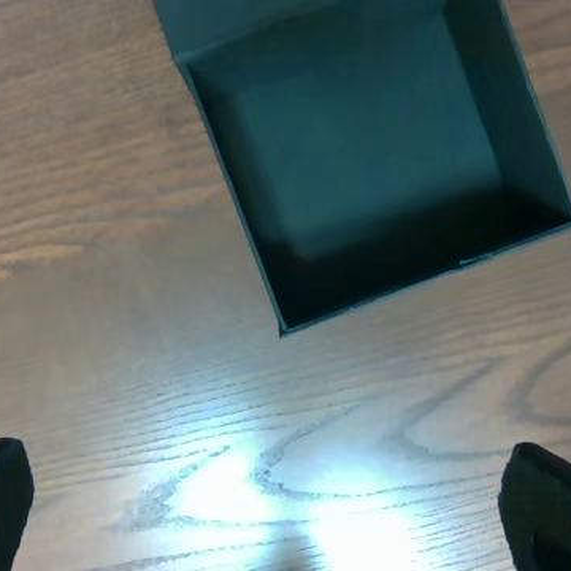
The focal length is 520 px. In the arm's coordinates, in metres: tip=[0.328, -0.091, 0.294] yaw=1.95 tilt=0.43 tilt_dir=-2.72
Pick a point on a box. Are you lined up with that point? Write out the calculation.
Box: pixel (365, 100)
Going straight down, the gripper lands at: (267, 319)
Gap right in the image: about 0.072 m
Gap up in the image: about 0.166 m
Image right, in the arm's axes = (cos(yaw), sin(yaw)) = (cos(1.95), sin(1.95)) = (-0.370, 0.929)
Image up, in the arm's axes = (-sin(yaw), cos(yaw)) = (-0.929, -0.370)
Move = gap right * image right + gap up * image up = 0.072 * (-0.370, 0.929) + 0.166 * (-0.929, -0.370) = (-0.181, 0.005) m
New position = tip + move = (0.328, -0.091) + (-0.181, 0.005) = (0.147, -0.086) m
Length of the move = sqrt((-0.181)^2 + 0.005^2) = 0.181 m
Lined up (within 0.02 m)? 0.181 >= 0.02, so no
